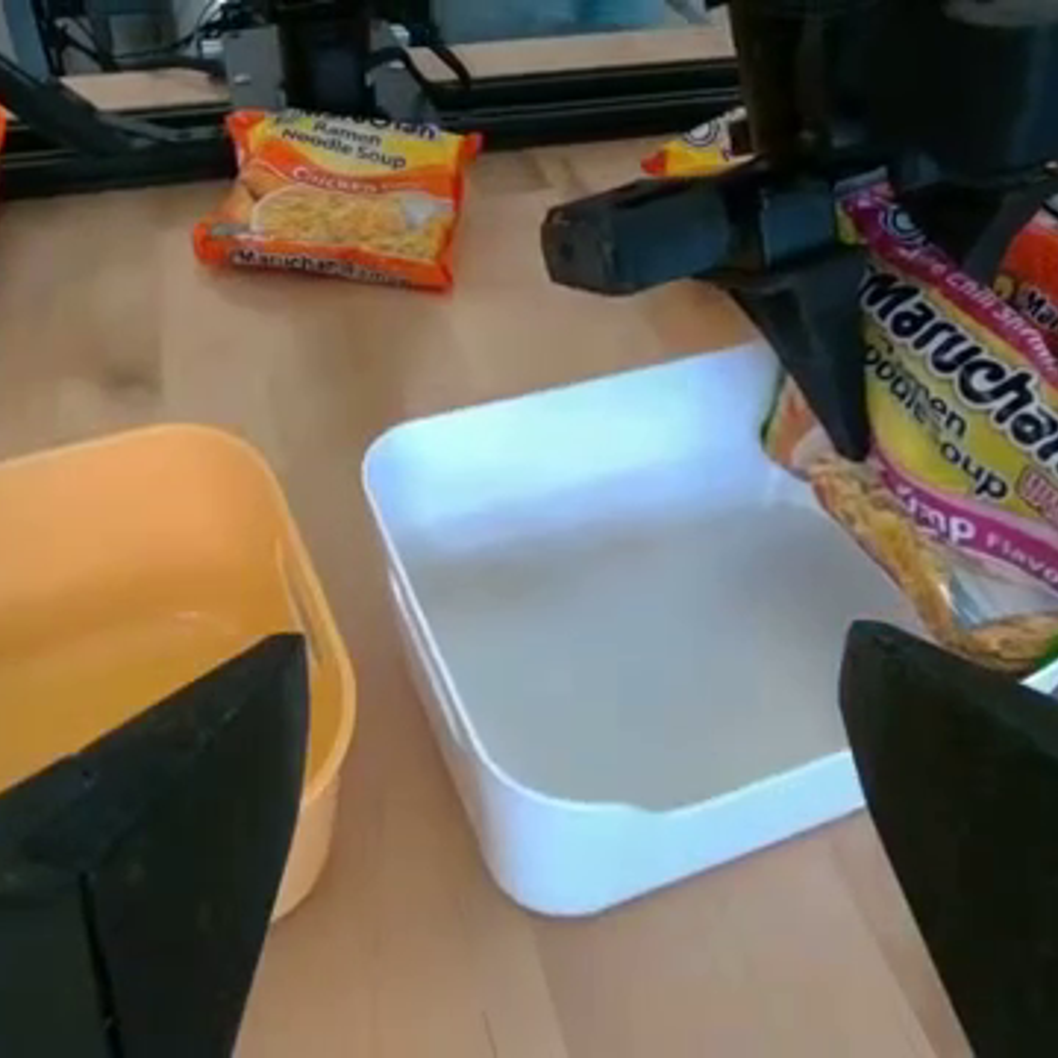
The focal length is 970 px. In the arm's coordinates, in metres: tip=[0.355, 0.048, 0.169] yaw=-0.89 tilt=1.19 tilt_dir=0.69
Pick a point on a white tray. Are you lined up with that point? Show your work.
White tray: at (636, 586)
Spot straight below the gripper: below the picture
Gap right in the picture: about 0.044 m
Gap up in the picture: about 0.181 m
Picture right, in the arm's axes = (cos(yaw), sin(yaw)) = (cos(-0.89), sin(-0.89)) = (0.629, -0.777)
Picture up, in the arm's axes = (-sin(yaw), cos(yaw)) = (0.777, 0.629)
Move = gap right * picture right + gap up * picture up = 0.044 * (0.629, -0.777) + 0.181 * (0.777, 0.629) = (0.168, 0.080) m
New position = tip + move = (0.355, 0.048) + (0.168, 0.080) = (0.523, 0.128) m
Length of the move = sqrt(0.168^2 + 0.080^2) = 0.186 m
Lined up (within 0.02 m)? 0.186 >= 0.02, so no
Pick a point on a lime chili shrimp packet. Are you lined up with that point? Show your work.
Lime chili shrimp packet: at (1000, 498)
Spot straight below the gripper: below the picture
Gap right in the picture: about 0.129 m
Gap up in the picture: about 0.129 m
Picture right, in the arm's axes = (cos(yaw), sin(yaw)) = (cos(-0.89), sin(-0.89)) = (0.629, -0.777)
Picture up, in the arm's axes = (-sin(yaw), cos(yaw)) = (0.777, 0.629)
Move = gap right * picture right + gap up * picture up = 0.129 * (0.629, -0.777) + 0.129 * (0.777, 0.629) = (0.181, -0.019) m
New position = tip + move = (0.355, 0.048) + (0.181, -0.019) = (0.536, 0.029) m
Length of the move = sqrt(0.181^2 + (-0.019)^2) = 0.182 m
Lined up (within 0.02 m)? 0.182 >= 0.02, so no
